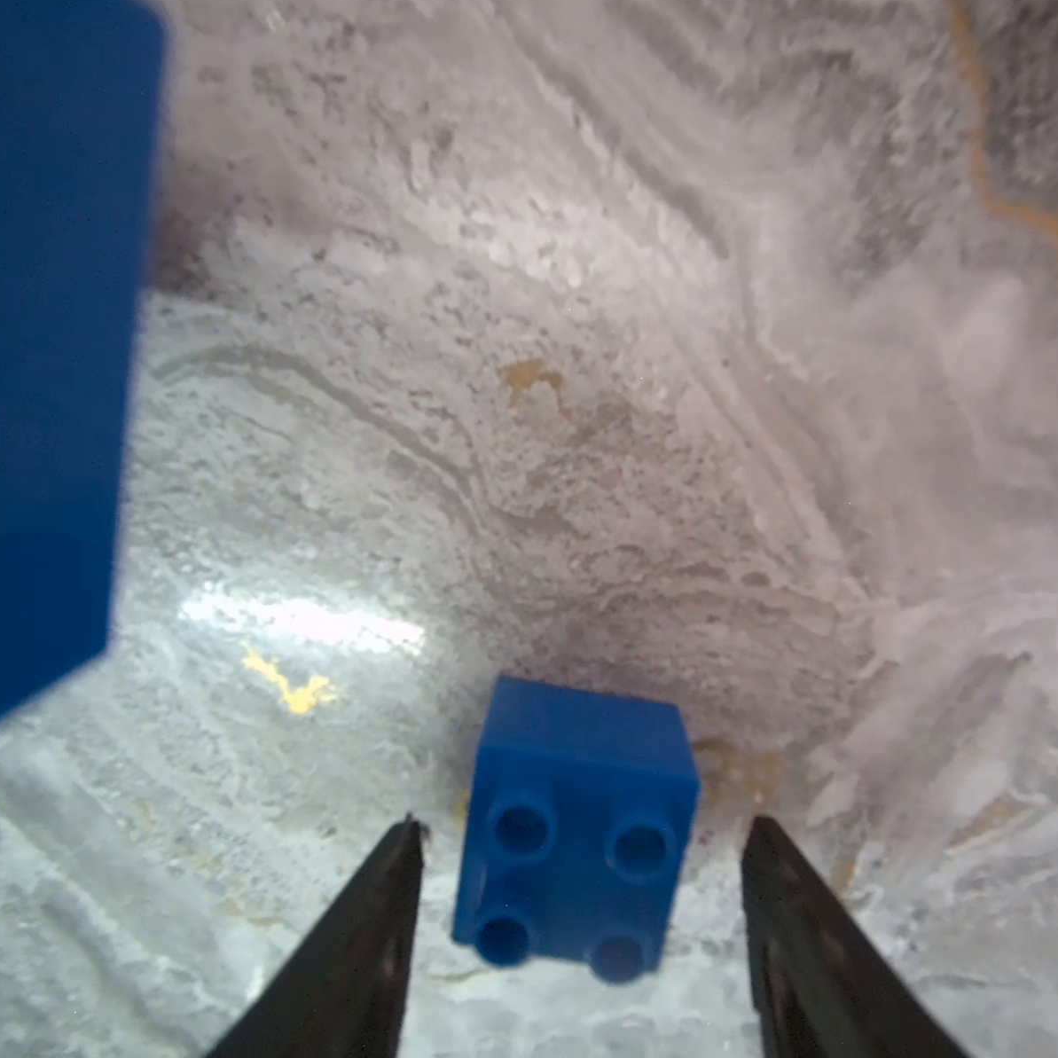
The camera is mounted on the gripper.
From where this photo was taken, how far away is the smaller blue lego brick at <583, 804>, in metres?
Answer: 0.082 metres
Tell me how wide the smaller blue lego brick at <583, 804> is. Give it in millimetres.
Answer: 30 millimetres
